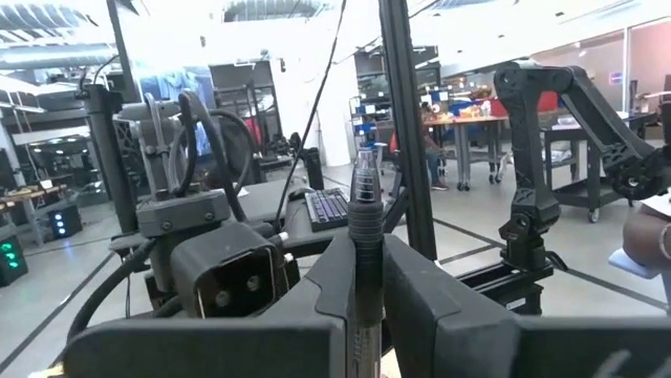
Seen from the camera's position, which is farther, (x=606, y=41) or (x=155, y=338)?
(x=606, y=41)

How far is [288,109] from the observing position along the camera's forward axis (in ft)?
17.762

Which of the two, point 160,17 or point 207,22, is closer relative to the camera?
point 160,17

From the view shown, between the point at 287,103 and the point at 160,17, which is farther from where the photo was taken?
the point at 287,103

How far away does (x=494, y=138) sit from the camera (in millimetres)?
4560

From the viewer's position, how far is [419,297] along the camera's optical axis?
6.9 cm

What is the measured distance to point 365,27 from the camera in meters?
5.363

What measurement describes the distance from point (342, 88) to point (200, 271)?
556.8 cm

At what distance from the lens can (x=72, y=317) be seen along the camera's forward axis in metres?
2.745

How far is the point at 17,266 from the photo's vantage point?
12.803 ft

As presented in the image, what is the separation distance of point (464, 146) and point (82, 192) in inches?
225.37

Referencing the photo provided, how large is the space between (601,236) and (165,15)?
5.378 meters

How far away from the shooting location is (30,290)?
3.438 meters

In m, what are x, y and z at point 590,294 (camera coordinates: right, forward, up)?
(1.492, 1.984, -0.604)

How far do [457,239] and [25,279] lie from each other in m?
4.692

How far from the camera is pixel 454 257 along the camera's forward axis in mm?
2770

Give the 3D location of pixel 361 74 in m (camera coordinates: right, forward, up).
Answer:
(0.371, 5.483, 1.907)
